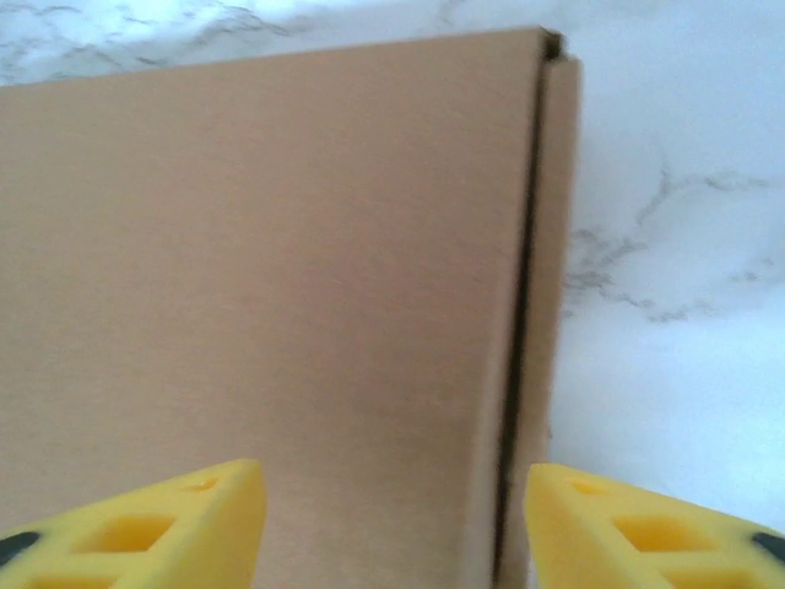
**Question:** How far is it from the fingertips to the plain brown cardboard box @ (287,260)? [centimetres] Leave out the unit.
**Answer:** 6.7

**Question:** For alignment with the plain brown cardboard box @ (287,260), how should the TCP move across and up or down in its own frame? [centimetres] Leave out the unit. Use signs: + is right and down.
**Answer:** (-3.0, -2.6)

